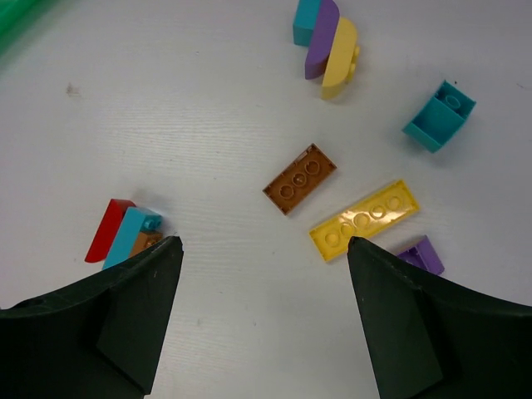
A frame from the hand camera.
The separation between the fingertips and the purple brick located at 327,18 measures 8.9 inches.
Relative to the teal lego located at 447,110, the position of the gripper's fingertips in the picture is lower.
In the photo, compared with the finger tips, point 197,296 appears lower.
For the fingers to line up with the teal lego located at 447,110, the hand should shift 5.4 inches to the right.
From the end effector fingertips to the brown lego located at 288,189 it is 6.2 inches.
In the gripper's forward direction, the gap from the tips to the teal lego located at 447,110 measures 5.1 inches.
